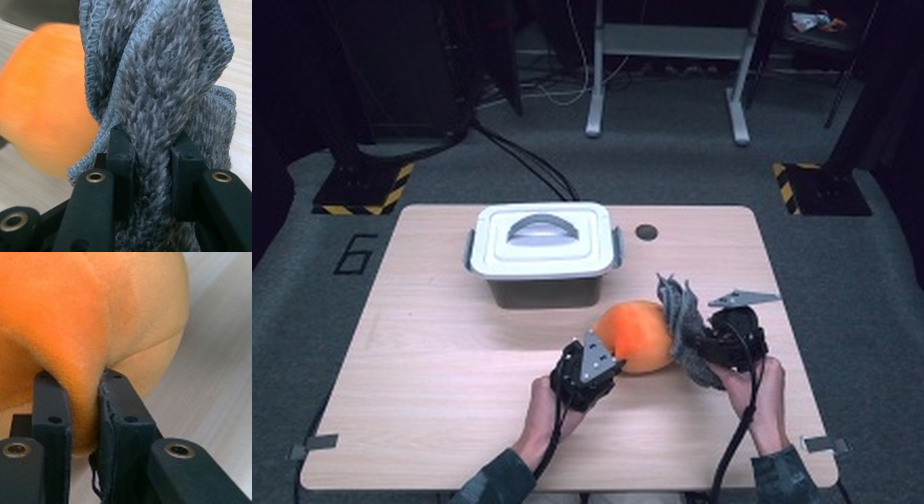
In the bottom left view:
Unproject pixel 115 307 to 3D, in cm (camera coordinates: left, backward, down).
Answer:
(0.3, -9.3, -1.9)

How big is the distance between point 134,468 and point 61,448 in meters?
0.016

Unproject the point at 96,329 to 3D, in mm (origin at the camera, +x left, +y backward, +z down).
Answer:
(7, -85, -12)

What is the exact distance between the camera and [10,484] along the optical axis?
0.059m

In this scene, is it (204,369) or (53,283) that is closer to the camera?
(53,283)

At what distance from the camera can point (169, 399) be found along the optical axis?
0.658 feet

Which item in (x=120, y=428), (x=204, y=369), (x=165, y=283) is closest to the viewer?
(x=120, y=428)

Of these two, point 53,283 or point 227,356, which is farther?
point 227,356

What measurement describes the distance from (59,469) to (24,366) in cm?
2.9

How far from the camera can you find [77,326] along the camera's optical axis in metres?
0.082

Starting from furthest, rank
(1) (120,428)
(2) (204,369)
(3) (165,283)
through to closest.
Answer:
(2) (204,369), (3) (165,283), (1) (120,428)

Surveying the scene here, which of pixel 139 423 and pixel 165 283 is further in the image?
pixel 165 283

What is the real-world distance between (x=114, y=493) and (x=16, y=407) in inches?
1.51

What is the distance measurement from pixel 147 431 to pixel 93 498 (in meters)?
0.101

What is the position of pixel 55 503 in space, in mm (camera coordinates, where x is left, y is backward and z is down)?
(16, -76, 28)

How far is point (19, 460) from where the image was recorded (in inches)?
2.56

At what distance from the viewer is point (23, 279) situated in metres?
0.081

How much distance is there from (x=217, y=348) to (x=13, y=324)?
16.9cm

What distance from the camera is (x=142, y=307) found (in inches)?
3.91

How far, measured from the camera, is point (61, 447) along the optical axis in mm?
73

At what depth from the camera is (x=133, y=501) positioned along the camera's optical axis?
76 mm

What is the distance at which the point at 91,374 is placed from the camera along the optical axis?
83mm
